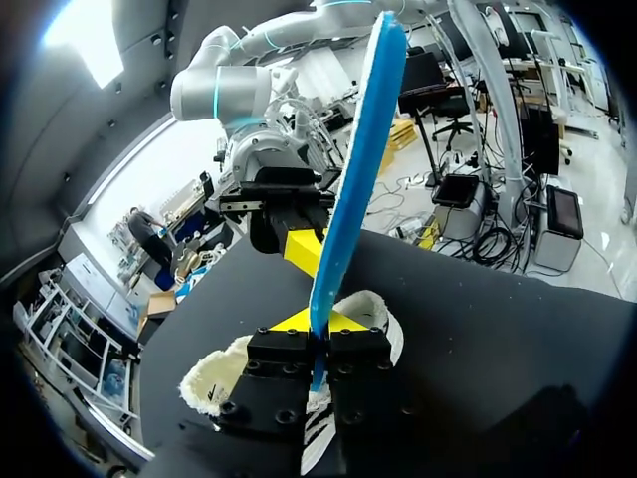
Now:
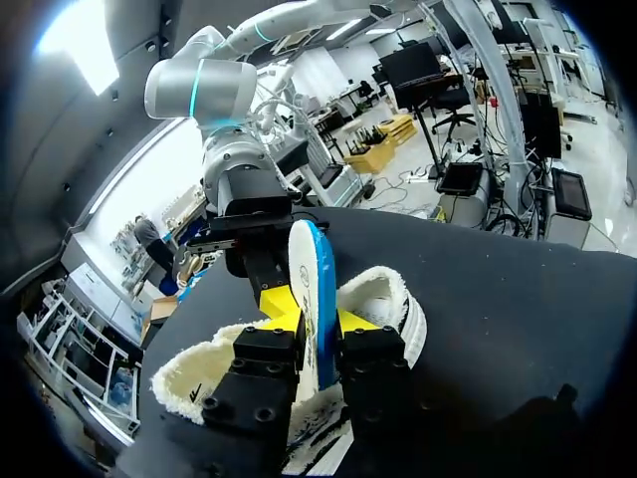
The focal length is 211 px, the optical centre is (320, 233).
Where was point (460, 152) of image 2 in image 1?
[457, 164]
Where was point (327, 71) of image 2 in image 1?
[332, 71]
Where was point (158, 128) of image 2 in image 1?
[160, 122]
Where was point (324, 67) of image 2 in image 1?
[329, 67]
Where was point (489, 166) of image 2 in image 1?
[485, 179]
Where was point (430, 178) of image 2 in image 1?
[427, 186]
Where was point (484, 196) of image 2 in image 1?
[478, 209]
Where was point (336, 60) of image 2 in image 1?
[341, 60]
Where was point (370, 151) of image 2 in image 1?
hidden
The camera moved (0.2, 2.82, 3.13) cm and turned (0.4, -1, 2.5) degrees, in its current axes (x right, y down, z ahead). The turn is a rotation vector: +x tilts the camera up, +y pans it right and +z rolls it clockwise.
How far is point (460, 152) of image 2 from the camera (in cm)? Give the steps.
In image 1: (457, 164)
Lens distortion: too large to triangulate
Depth ≈ 92.4 cm
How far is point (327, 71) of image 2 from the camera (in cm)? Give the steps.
In image 1: (332, 71)
Lens distortion: too large to triangulate
Depth ≈ 473.7 cm
